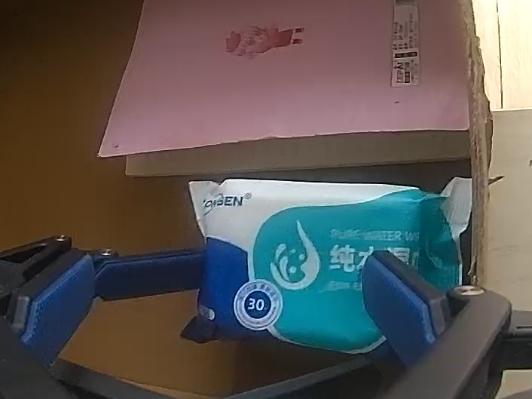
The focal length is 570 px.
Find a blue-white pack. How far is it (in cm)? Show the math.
Location: (285, 247)
Edge pixels: (328, 183), (328, 349)
Size in pixels = 349 - 183 = 166 px
Physical size ≈ 6.9 cm
Depth = focal length × physical size / size in pixels = 570 × 6.9 / 166 = 23.7 cm
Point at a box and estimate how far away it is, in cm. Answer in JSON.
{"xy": [10, 16], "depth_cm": 44.0}
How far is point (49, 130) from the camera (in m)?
0.40
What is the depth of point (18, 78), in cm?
42.6
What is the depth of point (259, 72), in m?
0.30
